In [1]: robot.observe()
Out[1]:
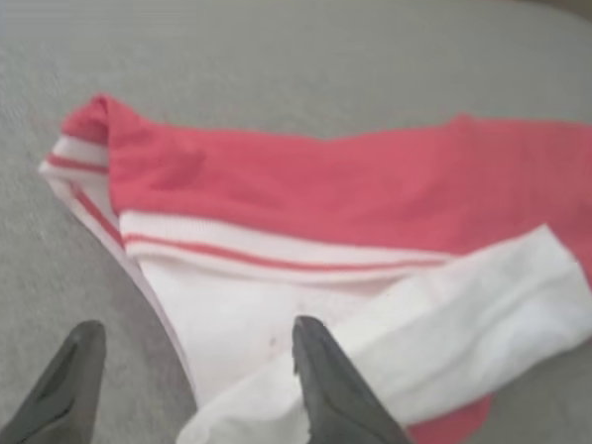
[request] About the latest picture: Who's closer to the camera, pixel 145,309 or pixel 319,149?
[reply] Pixel 145,309
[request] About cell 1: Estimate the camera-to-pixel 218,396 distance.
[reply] 0.112 m
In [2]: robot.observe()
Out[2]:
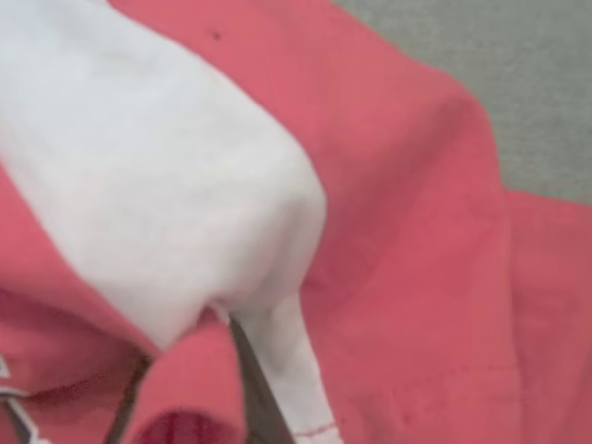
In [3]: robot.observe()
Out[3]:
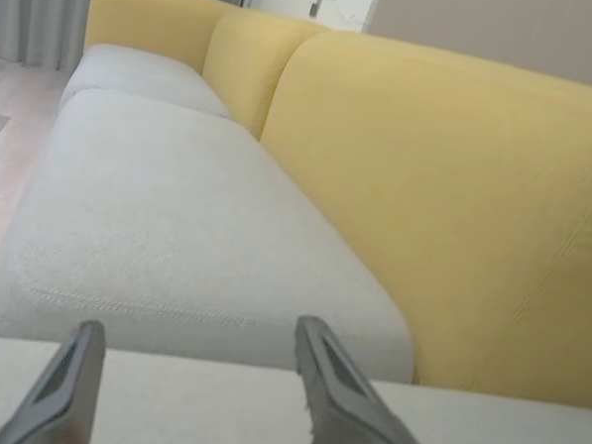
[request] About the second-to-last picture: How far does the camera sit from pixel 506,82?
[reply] 0.169 m
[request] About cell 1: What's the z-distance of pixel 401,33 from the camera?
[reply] 0.380 m
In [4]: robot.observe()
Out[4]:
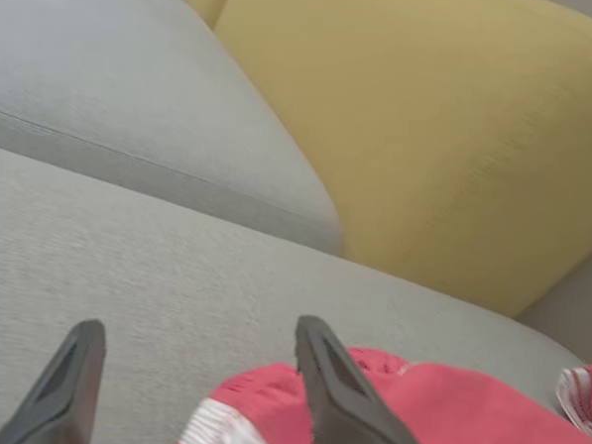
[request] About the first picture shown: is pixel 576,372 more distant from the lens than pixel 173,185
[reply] Yes
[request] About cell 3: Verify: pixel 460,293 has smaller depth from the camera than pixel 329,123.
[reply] Yes
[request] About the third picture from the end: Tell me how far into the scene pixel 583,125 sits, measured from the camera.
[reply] 0.167 m
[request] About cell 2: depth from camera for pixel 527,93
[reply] 0.168 m
